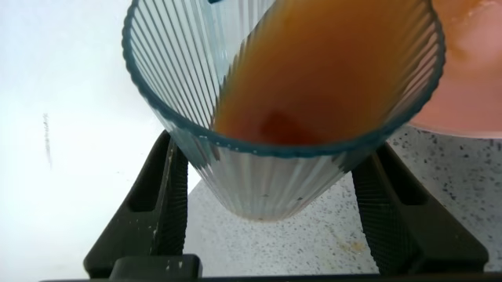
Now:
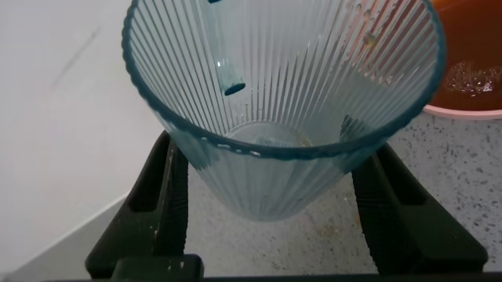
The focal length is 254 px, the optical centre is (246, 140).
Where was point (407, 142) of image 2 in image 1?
[428, 135]
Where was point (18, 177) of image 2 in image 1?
[80, 220]
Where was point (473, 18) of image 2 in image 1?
out of view
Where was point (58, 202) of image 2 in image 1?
hidden
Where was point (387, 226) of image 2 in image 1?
on the gripper
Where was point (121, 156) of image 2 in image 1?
hidden
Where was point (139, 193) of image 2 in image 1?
on the gripper
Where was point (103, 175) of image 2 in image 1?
hidden
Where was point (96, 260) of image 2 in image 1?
on the gripper
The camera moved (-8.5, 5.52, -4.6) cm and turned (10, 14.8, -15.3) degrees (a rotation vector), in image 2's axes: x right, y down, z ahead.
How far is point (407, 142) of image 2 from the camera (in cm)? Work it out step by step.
Match in image 1: (428, 135)
Lens distortion: small
With the camera's turn undone = (428, 135) rotated by (-10, -14.8, 15.3) degrees = (336, 212)
Disparity in x = 336 - 407 = -71 px
Pixels from centre = 336 - 246 = 90 px
Depth = (focal length * move right - pixels from centre * move ahead) / disparity = (254 * (-8.5) - 90 * (-4.6)) / (-71) = (-2159 - (-414)) / (-71) = -1745 / (-71) = 24.6 cm
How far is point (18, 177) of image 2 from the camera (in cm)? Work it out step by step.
Match in image 1: (80, 220)
Lens distortion: small
With the camera's turn undone = (80, 220) rotated by (-10, -14.8, 15.3) degrees = (-83, 226)
Disparity in x = -83 - 18 = -101 px
Pixels from centre = -83 - 246 = -329 px
Depth = (focal length * move right - pixels from centre * move ahead) / disparity = (254 * (-8.5) - (-329) * (-4.6)) / (-101) = (-2159 - 1513.4) / (-101) = -3672.4 / (-101) = 36.4 cm
